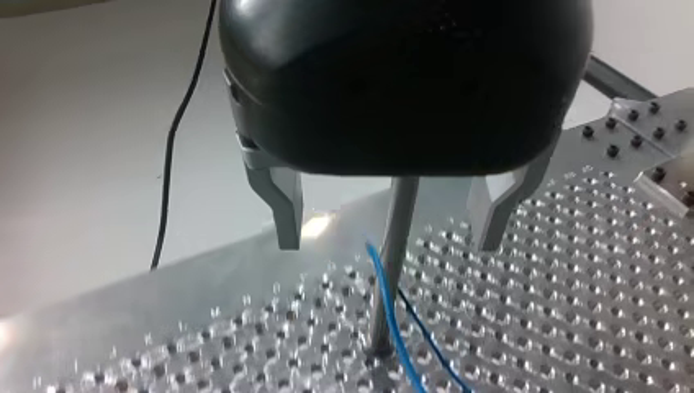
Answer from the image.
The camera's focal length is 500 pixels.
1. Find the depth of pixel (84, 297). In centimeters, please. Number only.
31.4
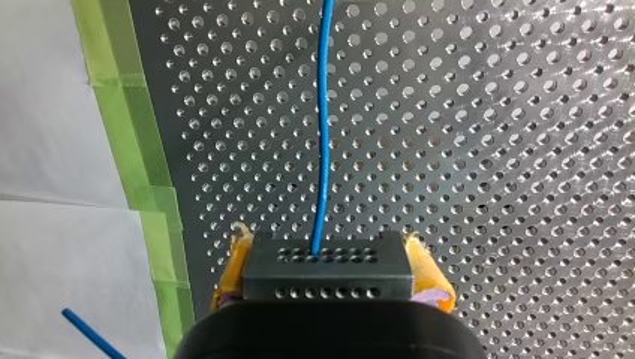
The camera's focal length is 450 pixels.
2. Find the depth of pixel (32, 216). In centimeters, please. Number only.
46.6
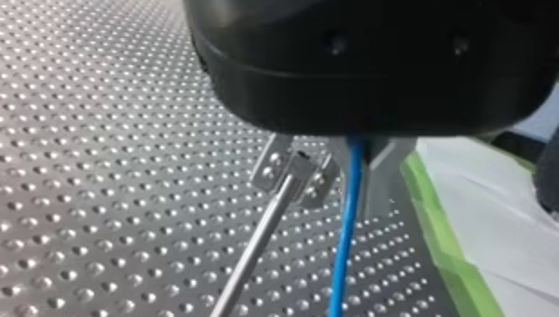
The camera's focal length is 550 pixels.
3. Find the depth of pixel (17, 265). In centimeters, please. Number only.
27.5
